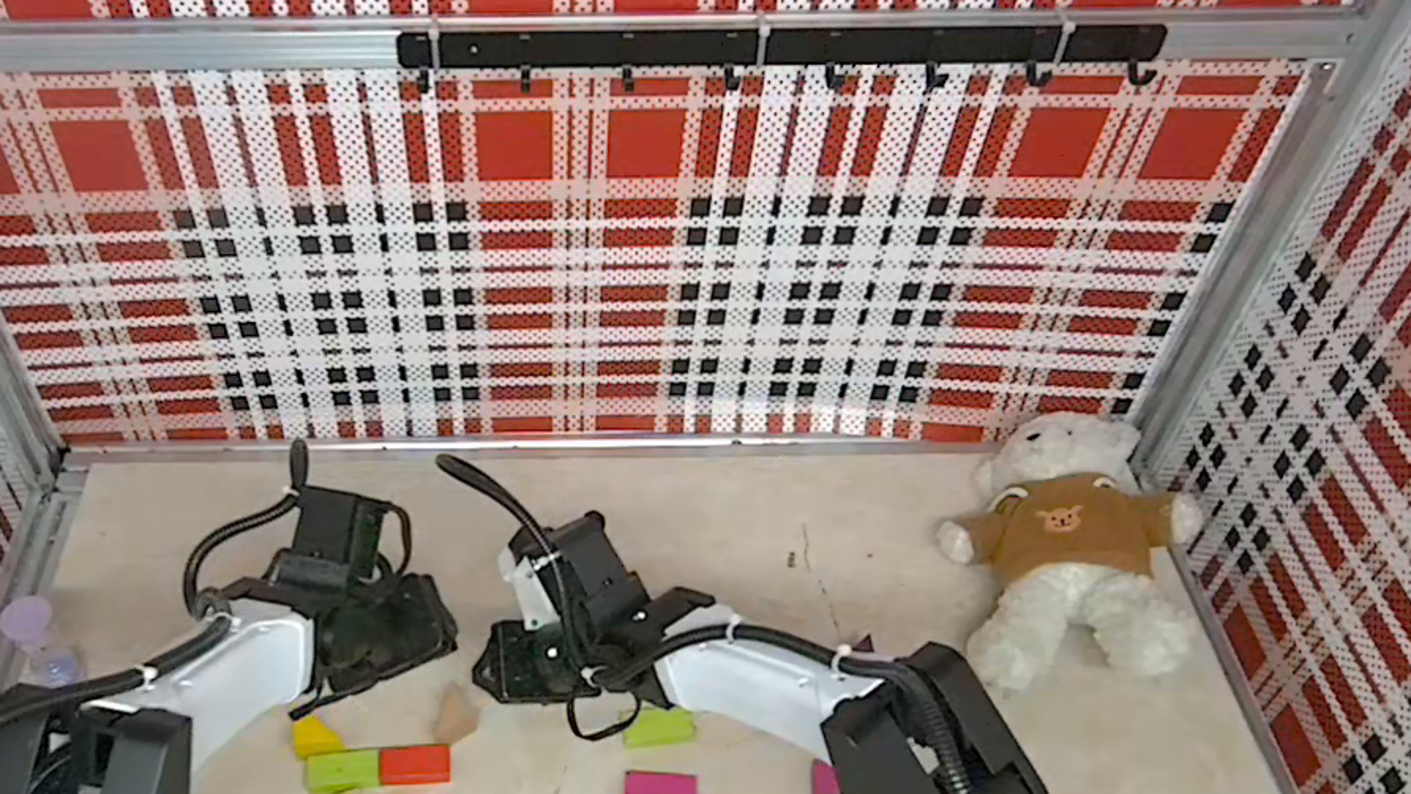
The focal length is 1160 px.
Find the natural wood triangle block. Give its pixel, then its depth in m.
(456, 712), 1.028 m
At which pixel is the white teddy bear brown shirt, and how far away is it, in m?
(1066, 535), 1.058 m
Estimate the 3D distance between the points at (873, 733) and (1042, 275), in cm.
70.8
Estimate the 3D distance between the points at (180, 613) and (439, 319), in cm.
38.7
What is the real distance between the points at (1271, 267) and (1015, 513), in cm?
31.3
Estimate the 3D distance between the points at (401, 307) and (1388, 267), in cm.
84.5
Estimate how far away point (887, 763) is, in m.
0.606
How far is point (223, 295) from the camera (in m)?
1.138
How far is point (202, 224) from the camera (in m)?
1.073
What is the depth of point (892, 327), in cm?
119.0
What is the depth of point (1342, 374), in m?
0.966
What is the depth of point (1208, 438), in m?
1.170
